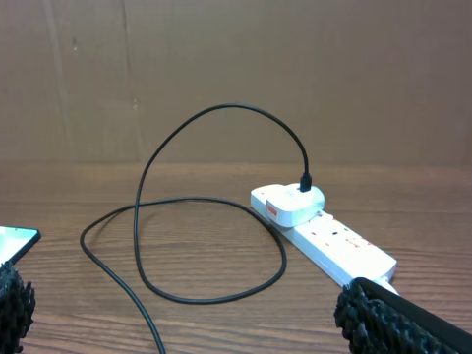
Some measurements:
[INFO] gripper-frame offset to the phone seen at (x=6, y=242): 241 mm left, then 176 mm down, then 261 mm forward
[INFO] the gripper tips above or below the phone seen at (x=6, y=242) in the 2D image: below
